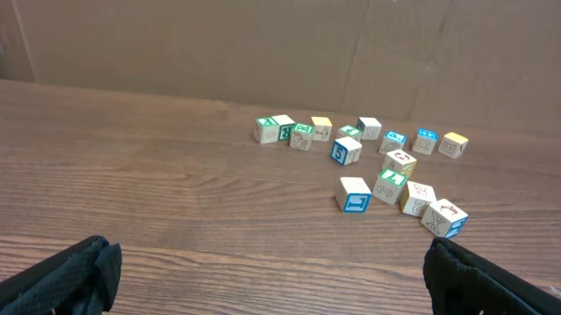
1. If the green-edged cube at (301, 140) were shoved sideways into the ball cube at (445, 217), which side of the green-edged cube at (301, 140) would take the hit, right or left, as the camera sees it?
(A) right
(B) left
A
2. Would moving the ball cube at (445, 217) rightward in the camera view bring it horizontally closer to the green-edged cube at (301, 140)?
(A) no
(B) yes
A
